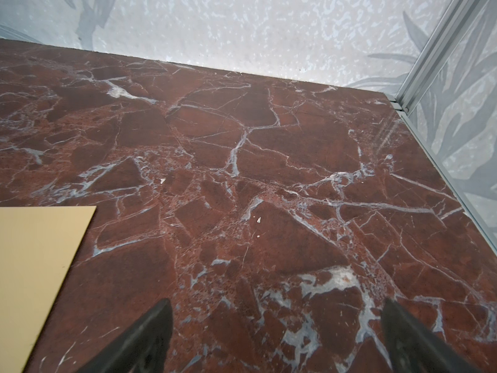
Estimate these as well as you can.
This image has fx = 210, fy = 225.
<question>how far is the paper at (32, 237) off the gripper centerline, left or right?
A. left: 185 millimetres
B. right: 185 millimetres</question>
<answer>A</answer>
